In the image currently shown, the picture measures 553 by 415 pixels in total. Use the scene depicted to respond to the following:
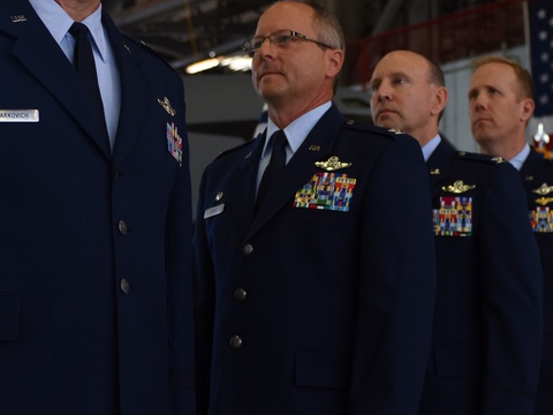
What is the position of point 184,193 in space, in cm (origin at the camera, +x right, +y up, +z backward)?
(-16, 3, -179)

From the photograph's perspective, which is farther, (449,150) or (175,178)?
(449,150)

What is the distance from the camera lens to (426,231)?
2.08m

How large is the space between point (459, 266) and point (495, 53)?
7.93m

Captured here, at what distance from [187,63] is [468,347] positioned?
12604mm

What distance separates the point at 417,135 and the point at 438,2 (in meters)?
9.56

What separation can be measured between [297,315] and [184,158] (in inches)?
16.3

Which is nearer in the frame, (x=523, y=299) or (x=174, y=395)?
(x=174, y=395)

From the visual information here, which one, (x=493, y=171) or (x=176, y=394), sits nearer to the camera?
(x=176, y=394)

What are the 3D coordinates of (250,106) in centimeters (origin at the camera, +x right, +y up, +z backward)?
(-11, 43, -434)

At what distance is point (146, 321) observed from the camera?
157 cm

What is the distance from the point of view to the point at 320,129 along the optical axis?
7.28 feet

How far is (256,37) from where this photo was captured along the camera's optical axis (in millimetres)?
2304

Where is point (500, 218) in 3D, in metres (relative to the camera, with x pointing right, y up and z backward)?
(0.56, -0.03, -2.50)

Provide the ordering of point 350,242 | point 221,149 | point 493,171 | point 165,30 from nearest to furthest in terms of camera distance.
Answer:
point 350,242
point 493,171
point 221,149
point 165,30

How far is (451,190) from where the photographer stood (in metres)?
2.61

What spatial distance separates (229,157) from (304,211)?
412 mm

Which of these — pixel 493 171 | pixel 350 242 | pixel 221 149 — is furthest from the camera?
pixel 221 149

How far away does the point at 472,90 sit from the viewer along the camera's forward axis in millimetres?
3186

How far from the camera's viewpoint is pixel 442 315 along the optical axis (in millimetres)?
2464

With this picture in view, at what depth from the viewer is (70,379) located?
1.47 meters

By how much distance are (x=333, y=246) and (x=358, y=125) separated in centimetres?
30

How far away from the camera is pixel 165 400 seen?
1596 millimetres
